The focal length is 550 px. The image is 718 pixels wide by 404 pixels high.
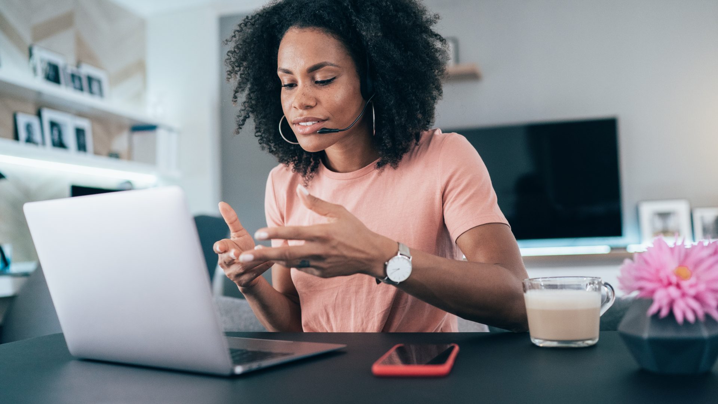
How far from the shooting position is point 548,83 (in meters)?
3.62

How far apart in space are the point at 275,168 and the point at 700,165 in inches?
124

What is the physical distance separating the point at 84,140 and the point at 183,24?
1261mm

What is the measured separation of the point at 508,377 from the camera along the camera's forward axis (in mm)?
534

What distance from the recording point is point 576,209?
11.6 feet

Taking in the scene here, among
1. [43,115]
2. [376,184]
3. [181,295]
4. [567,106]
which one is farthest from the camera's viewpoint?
[567,106]

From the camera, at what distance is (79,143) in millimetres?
3285

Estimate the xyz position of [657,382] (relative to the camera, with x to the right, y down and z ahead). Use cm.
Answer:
(27, 17, 50)

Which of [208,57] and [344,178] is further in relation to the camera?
[208,57]

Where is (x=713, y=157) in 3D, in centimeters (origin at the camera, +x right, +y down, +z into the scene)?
(220, -27, 339)

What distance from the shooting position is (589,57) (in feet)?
11.7

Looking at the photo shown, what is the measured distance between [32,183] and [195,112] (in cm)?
130

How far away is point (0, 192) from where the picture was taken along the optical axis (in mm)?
2875

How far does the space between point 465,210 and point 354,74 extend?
0.38 meters

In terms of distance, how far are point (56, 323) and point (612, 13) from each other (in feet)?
11.6

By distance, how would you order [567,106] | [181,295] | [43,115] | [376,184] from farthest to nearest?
[567,106] > [43,115] > [376,184] > [181,295]

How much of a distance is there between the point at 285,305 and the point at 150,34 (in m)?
3.64

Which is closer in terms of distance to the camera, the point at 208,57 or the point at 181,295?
the point at 181,295

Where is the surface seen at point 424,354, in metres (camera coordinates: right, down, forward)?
(0.07, 0.17, 0.61)

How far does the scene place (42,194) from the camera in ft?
10.2

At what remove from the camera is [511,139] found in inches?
143

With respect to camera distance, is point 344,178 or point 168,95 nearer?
point 344,178

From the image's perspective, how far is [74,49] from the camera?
134 inches
